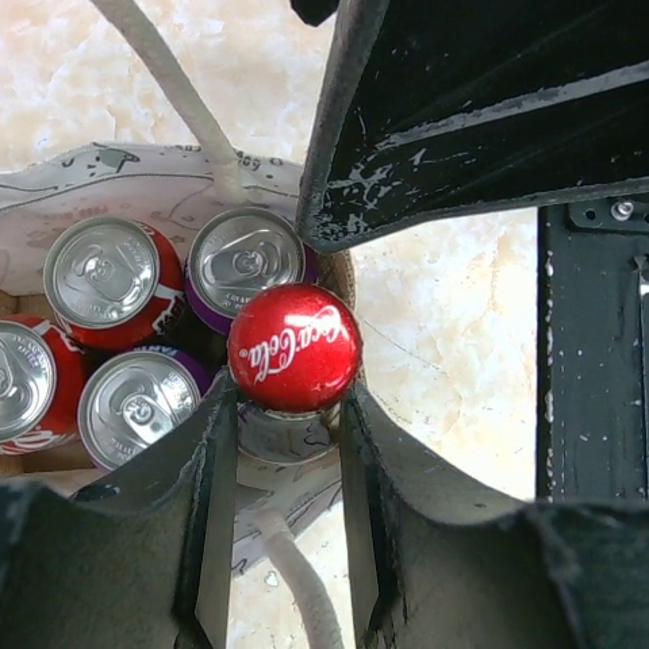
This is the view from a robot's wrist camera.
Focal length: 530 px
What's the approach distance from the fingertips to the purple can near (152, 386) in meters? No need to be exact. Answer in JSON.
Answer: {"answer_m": 0.05}
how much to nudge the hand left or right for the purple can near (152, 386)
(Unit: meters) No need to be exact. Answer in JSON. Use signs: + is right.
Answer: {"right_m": -0.06}
